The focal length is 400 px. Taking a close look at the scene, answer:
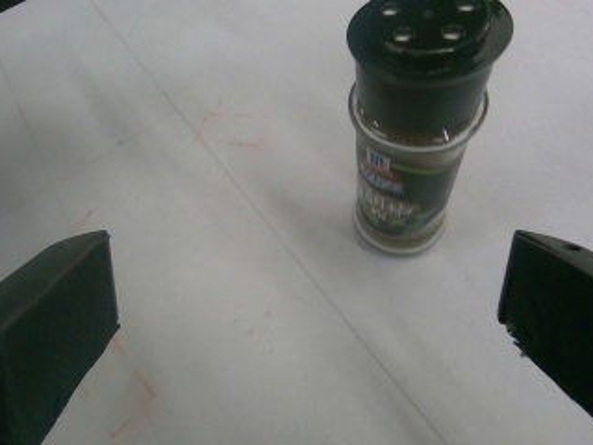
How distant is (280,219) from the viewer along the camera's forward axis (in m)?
0.206

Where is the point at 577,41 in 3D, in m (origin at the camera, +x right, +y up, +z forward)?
(0.160, 0.104, 0.240)

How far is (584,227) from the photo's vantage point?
0.603 feet

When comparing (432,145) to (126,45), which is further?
(126,45)

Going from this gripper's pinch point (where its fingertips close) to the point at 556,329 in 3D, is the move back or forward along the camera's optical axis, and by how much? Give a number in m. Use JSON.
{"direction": "back", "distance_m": 0.032}

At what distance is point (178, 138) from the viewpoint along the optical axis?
0.804ft

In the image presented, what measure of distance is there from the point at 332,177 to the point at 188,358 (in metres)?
0.115

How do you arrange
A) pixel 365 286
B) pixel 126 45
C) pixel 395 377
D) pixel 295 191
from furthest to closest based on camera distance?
pixel 126 45
pixel 295 191
pixel 365 286
pixel 395 377

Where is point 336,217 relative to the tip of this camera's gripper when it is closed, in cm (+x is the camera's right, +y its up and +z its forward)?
(1.8, 0.9, 8.9)

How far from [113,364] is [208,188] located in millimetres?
101

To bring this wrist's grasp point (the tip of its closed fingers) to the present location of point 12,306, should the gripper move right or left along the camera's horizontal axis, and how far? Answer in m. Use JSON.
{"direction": "left", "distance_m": 0.044}

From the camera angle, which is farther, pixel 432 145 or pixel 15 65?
pixel 15 65

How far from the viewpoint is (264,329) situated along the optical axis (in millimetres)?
178

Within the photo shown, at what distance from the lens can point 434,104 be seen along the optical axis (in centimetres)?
11.1

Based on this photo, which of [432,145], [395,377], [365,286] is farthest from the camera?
[365,286]

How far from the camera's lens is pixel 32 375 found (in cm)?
6.0

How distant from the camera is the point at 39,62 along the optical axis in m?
0.308

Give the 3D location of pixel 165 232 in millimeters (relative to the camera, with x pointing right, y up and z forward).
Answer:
(-70, -5, 211)

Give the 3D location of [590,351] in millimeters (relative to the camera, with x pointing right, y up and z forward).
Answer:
(52, -23, 75)

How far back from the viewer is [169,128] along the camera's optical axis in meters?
0.251

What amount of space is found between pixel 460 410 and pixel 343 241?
83 mm

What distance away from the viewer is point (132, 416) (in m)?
0.165

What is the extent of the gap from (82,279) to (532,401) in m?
0.159

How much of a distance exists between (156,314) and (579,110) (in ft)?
0.775

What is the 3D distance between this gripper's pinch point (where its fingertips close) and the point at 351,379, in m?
0.079

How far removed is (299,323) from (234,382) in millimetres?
37

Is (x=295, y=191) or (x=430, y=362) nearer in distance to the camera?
(x=430, y=362)
